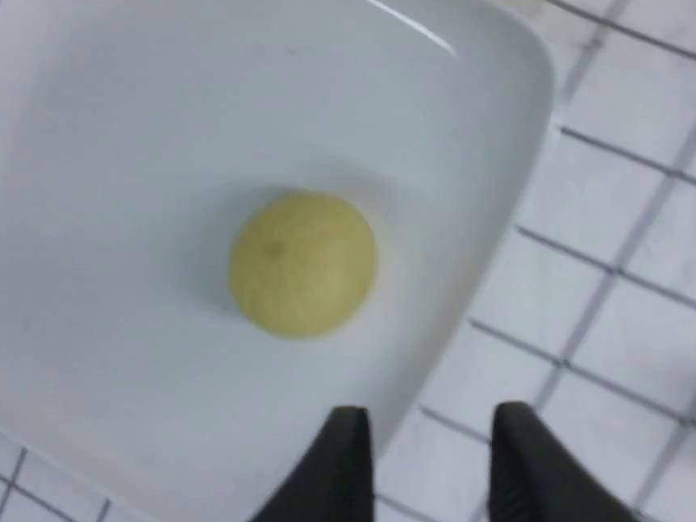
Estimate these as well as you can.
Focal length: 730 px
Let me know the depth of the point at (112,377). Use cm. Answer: 32.0 cm.
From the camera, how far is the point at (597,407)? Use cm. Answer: 25.9 cm.
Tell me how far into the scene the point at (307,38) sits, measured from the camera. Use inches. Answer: 11.3 in.
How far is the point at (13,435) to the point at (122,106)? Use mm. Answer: 148 mm.
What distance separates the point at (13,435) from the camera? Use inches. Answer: 12.7 in.
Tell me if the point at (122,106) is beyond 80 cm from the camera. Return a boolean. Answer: False
